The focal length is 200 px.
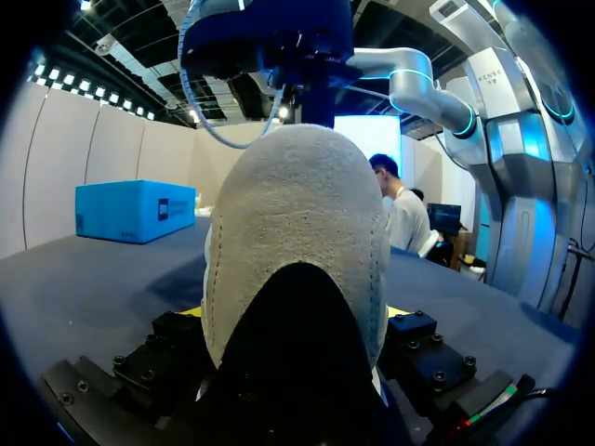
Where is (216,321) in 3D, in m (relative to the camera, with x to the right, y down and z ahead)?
(-0.032, 0.037, 0.068)

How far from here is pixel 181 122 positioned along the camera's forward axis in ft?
14.504

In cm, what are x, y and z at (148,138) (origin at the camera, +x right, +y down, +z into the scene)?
(-184.7, -111.0, 175.7)

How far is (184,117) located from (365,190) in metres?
6.252

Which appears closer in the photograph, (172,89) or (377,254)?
(377,254)

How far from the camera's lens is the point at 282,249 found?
0.233 feet

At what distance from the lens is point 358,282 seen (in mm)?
71

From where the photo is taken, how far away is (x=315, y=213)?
0.074 m

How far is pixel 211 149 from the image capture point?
7.499 ft

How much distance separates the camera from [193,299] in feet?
0.574

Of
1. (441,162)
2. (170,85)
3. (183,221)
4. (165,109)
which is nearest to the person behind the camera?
(183,221)

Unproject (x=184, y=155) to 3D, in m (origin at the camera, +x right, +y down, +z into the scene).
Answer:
(-1.513, -0.977, 2.237)

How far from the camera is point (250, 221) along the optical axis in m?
0.074

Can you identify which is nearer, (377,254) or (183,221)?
(377,254)

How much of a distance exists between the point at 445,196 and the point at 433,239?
7.588 feet

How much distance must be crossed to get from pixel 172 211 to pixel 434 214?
8.689 feet

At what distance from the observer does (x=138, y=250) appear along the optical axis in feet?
0.947

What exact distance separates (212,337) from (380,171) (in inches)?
46.92

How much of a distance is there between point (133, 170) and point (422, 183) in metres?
3.739

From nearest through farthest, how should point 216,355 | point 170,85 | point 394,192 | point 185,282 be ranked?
1. point 216,355
2. point 185,282
3. point 394,192
4. point 170,85

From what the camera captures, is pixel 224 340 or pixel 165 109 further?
pixel 165 109

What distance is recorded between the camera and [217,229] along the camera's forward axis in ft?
0.250

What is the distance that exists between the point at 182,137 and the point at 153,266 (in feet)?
8.680
